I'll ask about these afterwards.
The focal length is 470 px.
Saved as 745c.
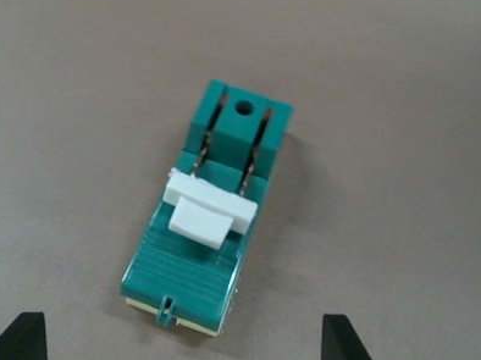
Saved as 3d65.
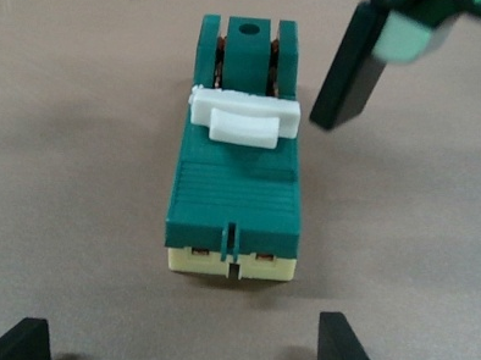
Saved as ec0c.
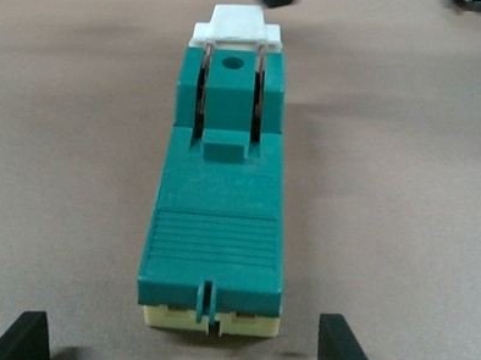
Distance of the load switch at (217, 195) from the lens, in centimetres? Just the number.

16

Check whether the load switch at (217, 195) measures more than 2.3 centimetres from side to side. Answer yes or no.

Yes

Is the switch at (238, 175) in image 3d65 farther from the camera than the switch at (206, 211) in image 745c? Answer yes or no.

No

